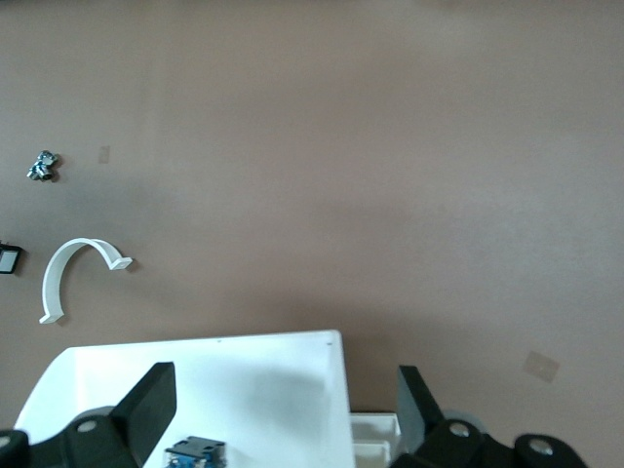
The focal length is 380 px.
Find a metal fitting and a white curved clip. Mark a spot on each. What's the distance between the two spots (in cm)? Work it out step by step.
Metal fitting: at (42, 171), depth ~ 66.2 cm
White curved clip: at (51, 292), depth ~ 63.4 cm
Difference across the image ~ 21.3 cm
Depth difference = 66.2 - 63.4 = 2.8 cm
Total distance = sqrt(difference across the image**2 + depth difference**2) = sqrt(21.3**2 + 2.8**2) = 21.5 cm
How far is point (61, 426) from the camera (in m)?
0.322
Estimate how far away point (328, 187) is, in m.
0.495
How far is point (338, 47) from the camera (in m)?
0.505
